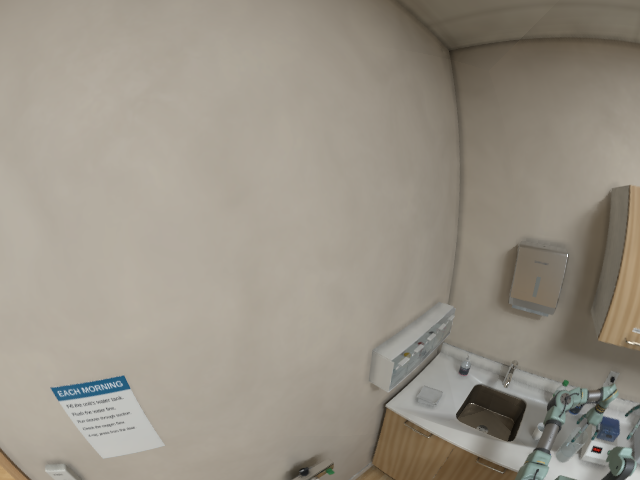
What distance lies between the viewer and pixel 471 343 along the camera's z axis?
1331mm

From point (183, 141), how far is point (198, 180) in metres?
0.087

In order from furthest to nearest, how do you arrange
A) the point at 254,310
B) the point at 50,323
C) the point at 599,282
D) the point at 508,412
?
the point at 508,412
the point at 599,282
the point at 254,310
the point at 50,323

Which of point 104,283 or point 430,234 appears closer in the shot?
point 104,283

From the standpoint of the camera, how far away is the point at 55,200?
26.6 centimetres

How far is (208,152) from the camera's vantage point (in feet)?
1.492

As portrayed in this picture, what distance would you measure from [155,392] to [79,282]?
31.1cm

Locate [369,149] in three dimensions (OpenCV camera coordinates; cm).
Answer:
(15.8, -28.9, 75.4)

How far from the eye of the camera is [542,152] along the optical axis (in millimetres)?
877

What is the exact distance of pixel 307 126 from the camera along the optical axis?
596mm

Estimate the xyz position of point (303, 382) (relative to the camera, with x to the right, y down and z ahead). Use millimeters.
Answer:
(-54, 467, 728)

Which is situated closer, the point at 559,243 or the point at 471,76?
the point at 559,243

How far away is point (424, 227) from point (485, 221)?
19.76 inches

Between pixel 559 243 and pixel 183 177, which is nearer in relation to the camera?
pixel 183 177

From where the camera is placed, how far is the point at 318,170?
2.101 ft

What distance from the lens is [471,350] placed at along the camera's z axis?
133.0 cm

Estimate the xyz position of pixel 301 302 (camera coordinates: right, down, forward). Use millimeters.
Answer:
(-51, 172, 672)

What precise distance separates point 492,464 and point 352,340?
0.987m

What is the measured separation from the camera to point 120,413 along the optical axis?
36.0cm

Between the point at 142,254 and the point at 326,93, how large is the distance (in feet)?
1.986

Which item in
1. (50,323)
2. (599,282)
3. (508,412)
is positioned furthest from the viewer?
(508,412)

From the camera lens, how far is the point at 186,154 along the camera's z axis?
42.7cm

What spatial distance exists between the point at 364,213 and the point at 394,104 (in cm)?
44.4
